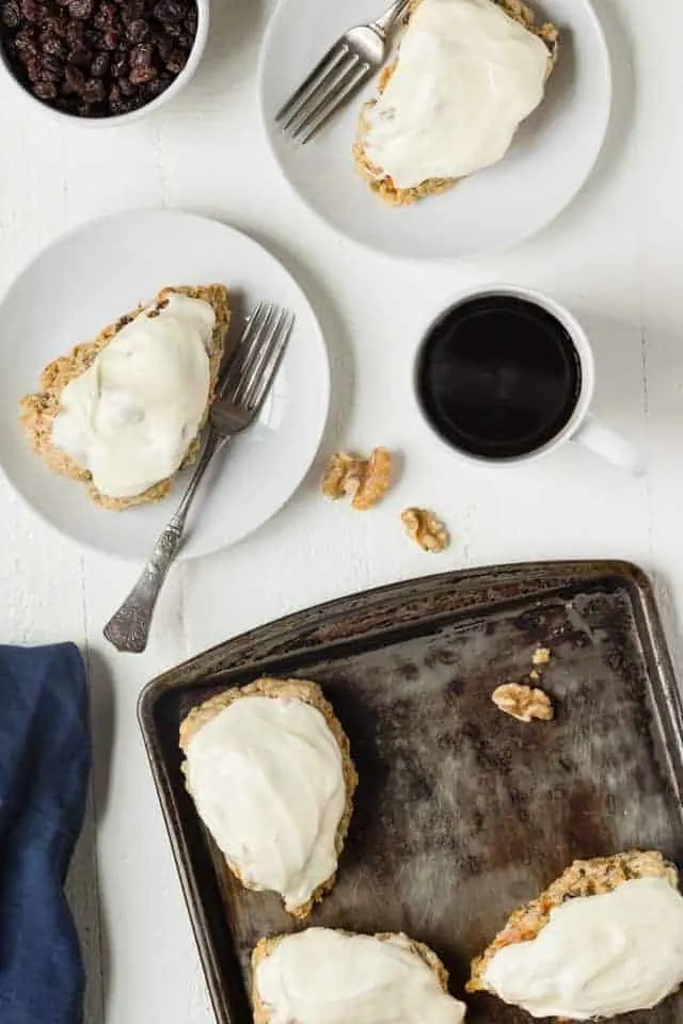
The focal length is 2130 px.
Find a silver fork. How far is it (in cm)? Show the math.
Location: (223, 427)
Edge pixels: (117, 648), (278, 308)
Apparent span = sqrt((278 - 117)^2 + (648 - 308)^2) = 376 px
Real span ≈ 18.4 cm
Depth = focal length * real span / apparent span = 2130 * 18.4 / 376 = 104.2 cm
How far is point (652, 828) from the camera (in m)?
1.031
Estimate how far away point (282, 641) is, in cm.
104.2
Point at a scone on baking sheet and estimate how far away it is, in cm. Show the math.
Location: (272, 785)
Edge pixels: (247, 687), (306, 915)
Apparent span = sqrt((306 - 247)^2 + (915 - 687)^2) = 236 px
Real span ≈ 11.2 cm
Depth = focal length * real span / apparent span = 2130 * 11.2 / 236 = 101.1 cm
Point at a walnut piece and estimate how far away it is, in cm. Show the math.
Location: (359, 478)
Edge pixels: (322, 486), (391, 470)
Apparent span = sqrt((391 - 322)^2 + (486 - 470)^2) = 71 px
Real span ≈ 3.5 cm
Depth = focal length * real span / apparent span = 2130 * 3.5 / 71 = 105.0 cm
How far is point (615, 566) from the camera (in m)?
1.033
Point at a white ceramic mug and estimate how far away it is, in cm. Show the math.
Location: (584, 400)
Edge pixels: (486, 287), (633, 473)
Apparent span = sqrt((633 - 486)^2 + (473 - 287)^2) = 237 px
Real span ≈ 10.9 cm
Depth = focal length * real span / apparent span = 2130 * 10.9 / 237 = 98.0 cm
